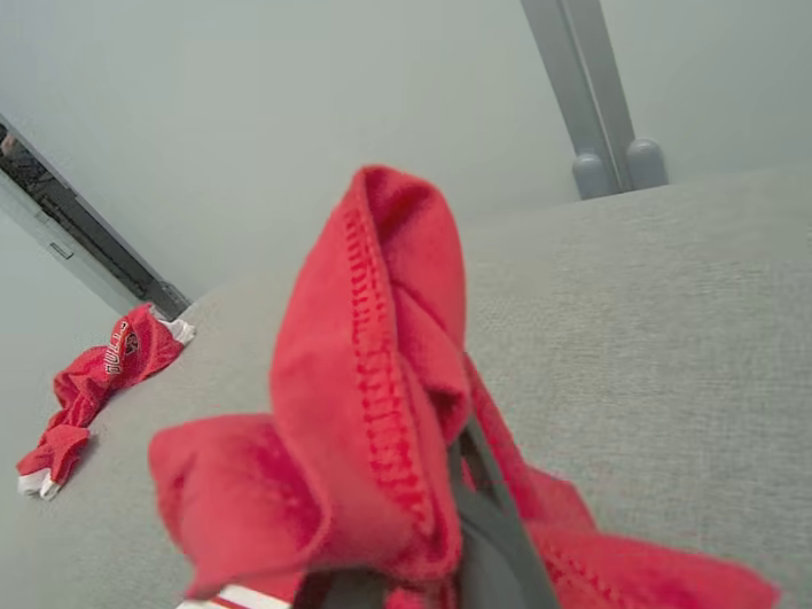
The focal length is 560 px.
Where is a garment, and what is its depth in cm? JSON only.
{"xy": [110, 366], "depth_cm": 61.2}
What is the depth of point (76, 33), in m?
0.865
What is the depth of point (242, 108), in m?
0.859
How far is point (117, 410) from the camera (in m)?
0.603
